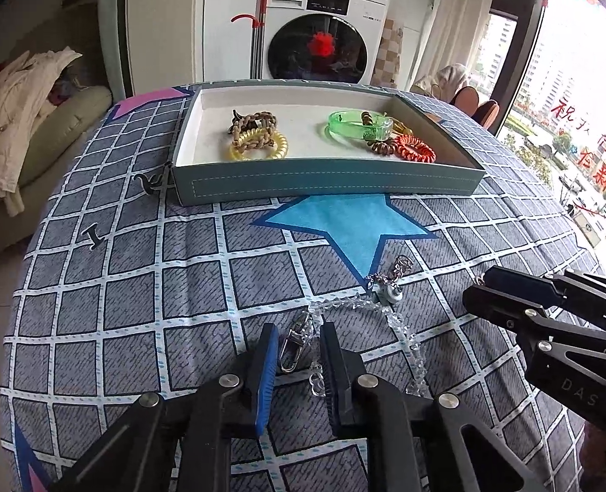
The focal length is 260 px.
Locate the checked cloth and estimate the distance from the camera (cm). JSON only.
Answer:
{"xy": [125, 278], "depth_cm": 14.0}

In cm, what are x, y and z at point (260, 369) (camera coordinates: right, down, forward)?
(-1.4, 4.1, 8.2)

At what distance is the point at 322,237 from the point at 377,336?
0.076 metres

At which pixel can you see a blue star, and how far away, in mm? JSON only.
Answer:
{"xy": [348, 223], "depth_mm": 191}

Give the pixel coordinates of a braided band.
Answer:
(255, 122)

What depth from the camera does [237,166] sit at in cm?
16.7

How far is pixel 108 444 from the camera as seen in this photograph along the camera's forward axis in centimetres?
3.9

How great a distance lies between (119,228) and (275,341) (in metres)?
0.151

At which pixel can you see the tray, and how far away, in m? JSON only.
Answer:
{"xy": [321, 181], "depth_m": 0.196}

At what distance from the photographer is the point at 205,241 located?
0.535 feet

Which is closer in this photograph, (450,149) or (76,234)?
(76,234)

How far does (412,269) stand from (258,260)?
0.337 ft

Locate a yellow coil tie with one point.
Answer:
[258, 148]

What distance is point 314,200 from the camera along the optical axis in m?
0.203

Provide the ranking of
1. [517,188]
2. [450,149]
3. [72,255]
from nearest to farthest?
[72,255]
[450,149]
[517,188]

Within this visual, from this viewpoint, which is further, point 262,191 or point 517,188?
point 517,188

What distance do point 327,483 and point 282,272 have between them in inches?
4.72

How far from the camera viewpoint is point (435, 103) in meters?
0.505

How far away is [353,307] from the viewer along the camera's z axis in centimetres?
14.7

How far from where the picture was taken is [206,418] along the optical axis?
5.6 centimetres

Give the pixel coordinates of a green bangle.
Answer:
[359, 126]

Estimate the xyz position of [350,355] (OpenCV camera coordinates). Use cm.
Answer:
(1.7, 4.0, 9.0)

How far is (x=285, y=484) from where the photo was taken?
0.266 feet
